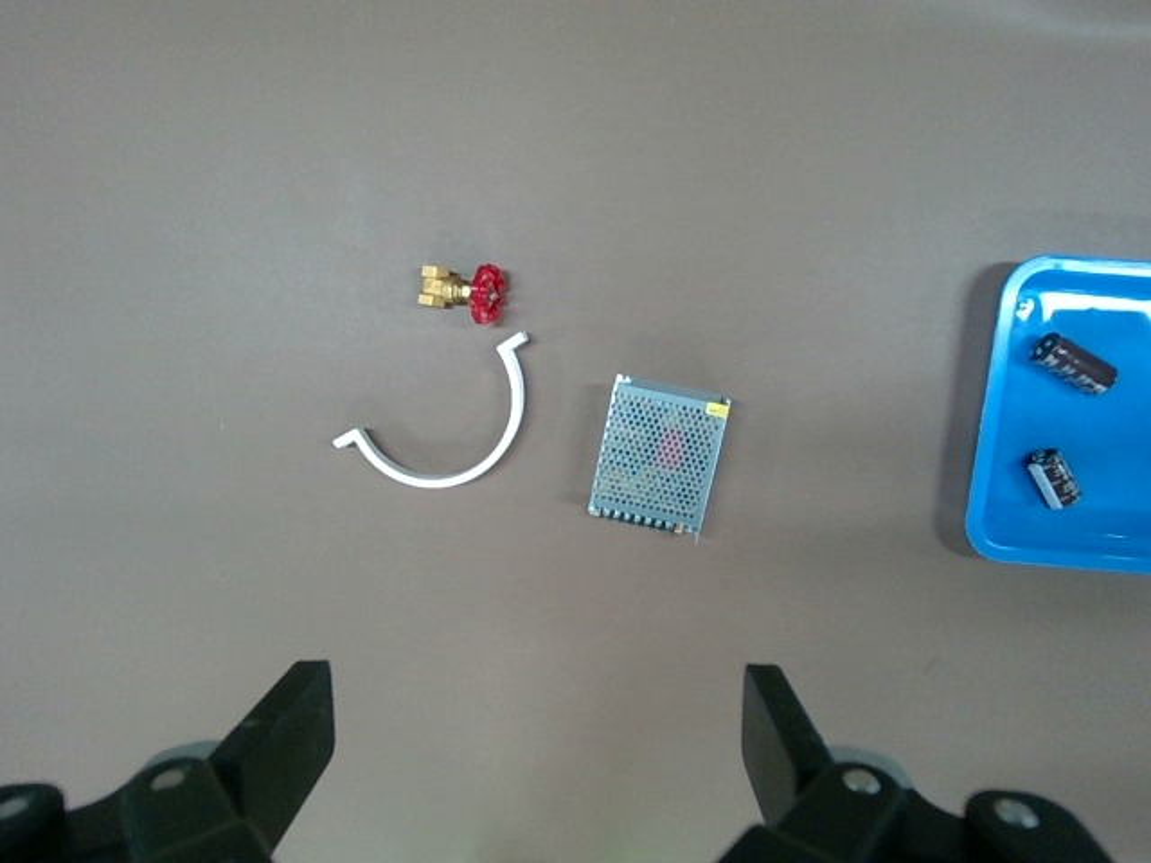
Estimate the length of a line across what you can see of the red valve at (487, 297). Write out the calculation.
Actual size ≈ 4.9 cm
Edge pixels: (487, 265), (487, 324)
Size in pixels = 324 - 265 = 59 px
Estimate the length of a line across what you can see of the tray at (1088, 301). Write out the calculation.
Actual size ≈ 26.2 cm
Edge pixels: (1058, 258), (1058, 565)
Size in pixels = 565 - 258 = 307 px
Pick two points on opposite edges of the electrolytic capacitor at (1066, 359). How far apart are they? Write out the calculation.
Actual size ≈ 7.1 cm
Edge pixels: (1036, 341), (1110, 386)
Size in pixels = √((1110 - 1036)² + (386 - 341)²) = 87 px
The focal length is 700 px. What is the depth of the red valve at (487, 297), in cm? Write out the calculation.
Distance from the camera = focal length · actual size / size in pixels = 700 · 4.9 / 59 = 58.1 cm
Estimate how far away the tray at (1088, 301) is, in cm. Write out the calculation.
Distance from the camera = focal length · actual size / size in pixels = 700 · 26.2 / 307 = 59.7 cm
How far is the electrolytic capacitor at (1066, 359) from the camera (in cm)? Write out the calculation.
Distance from the camera = focal length · actual size / size in pixels = 700 · 7.1 / 87 = 57.1 cm
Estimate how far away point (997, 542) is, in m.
0.607
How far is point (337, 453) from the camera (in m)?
0.651
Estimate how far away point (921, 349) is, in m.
0.615
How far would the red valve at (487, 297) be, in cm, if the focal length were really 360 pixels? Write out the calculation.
Distance from the camera = focal length · actual size / size in pixels = 360 · 4.9 / 59 = 29.9 cm
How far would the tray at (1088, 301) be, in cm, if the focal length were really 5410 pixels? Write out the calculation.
Distance from the camera = focal length · actual size / size in pixels = 5410 · 26.2 / 307 = 461.7 cm
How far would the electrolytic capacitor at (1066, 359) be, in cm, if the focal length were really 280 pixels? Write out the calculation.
Distance from the camera = focal length · actual size / size in pixels = 280 · 7.1 / 87 = 22.9 cm
